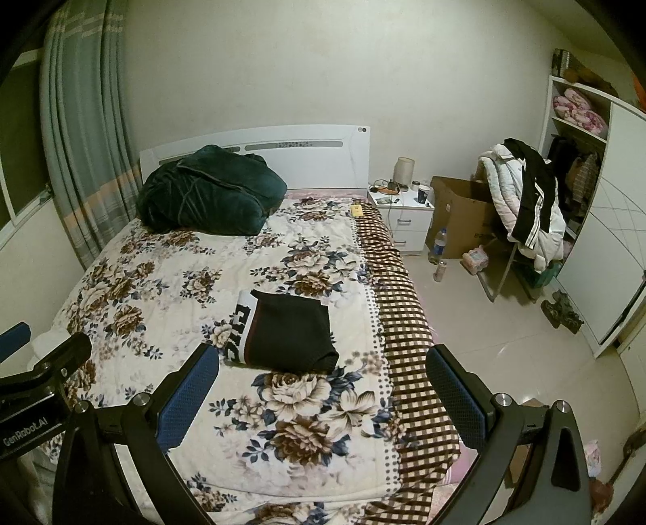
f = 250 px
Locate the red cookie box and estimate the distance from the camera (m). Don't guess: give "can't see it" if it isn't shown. can't see it
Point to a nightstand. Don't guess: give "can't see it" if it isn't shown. (404, 216)
